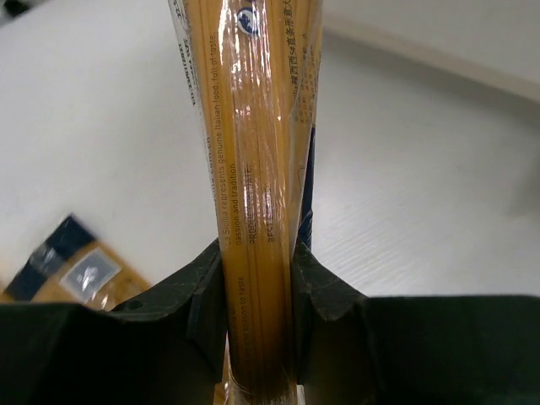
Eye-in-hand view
<question>please estimate depth for the white table seen at (422, 194)
Answer in cm.</question>
<answer>27.4 centimeters</answer>
<question>What depth would a depth sensor at the camera report for the surface at (59, 241) in cm?</question>
<answer>27.3 centimeters</answer>
<question>Tell me if the surface at (124, 39) is beyond 65 centimeters from the camera. True or false?</question>
<answer>false</answer>
<question>Assess if the spaghetti pack seen at (253, 126) is at a larger distance from the camera than the surface at (174, 236). True or false?</question>
<answer>false</answer>
<question>How far does the camera sit from the surface at (129, 24) in cm?</question>
<answer>31.6 centimeters</answer>
<question>what depth is the surface at (482, 32) at
Answer in cm.</question>
<answer>22.1 centimeters</answer>
